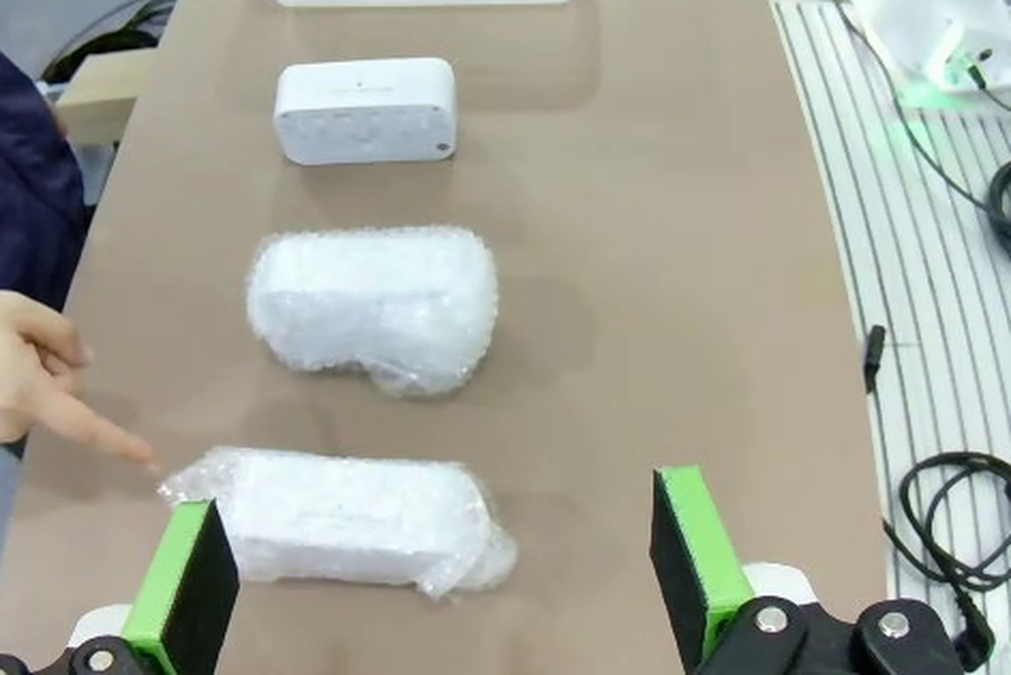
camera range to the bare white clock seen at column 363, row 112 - 0.556 m.
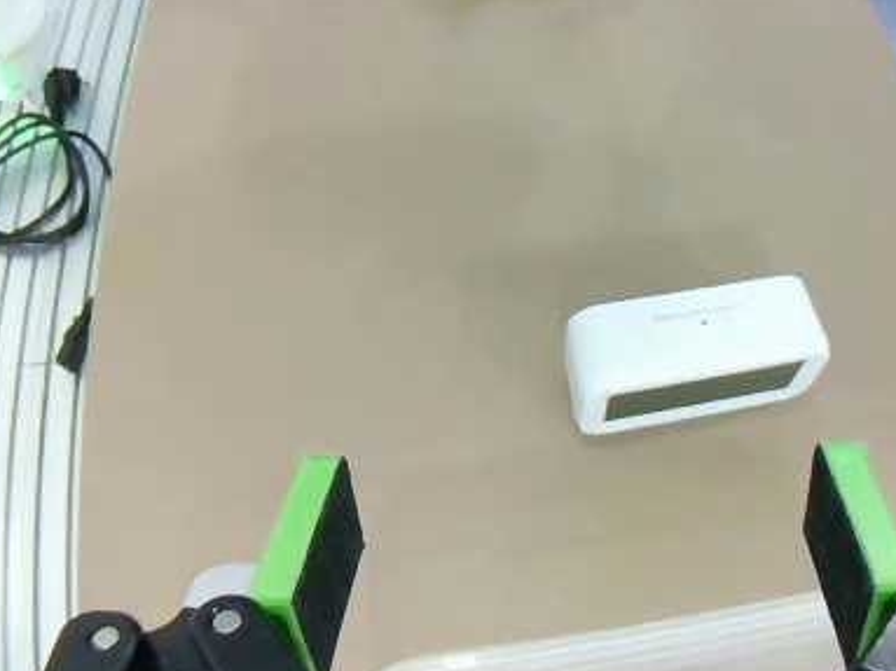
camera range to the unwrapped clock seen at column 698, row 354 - 0.423 m.
